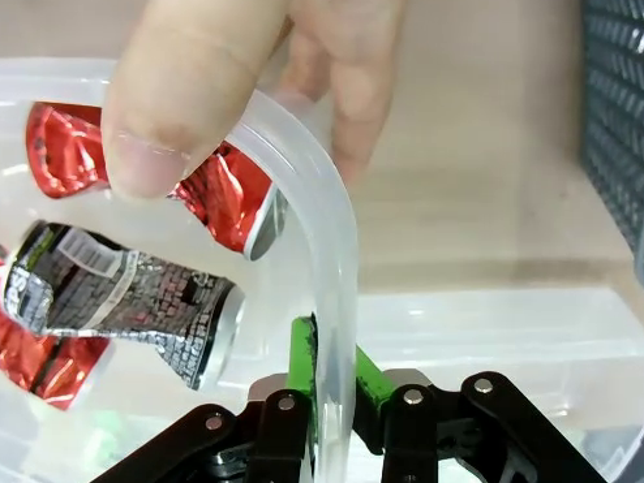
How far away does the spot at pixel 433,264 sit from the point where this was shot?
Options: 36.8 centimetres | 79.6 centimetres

36.8 centimetres

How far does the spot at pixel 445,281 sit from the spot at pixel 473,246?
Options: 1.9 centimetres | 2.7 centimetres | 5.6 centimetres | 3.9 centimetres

3.9 centimetres

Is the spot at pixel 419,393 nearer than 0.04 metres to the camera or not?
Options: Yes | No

No

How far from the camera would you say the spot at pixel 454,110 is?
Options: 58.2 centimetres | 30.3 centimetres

30.3 centimetres

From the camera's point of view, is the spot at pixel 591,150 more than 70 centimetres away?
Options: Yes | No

No

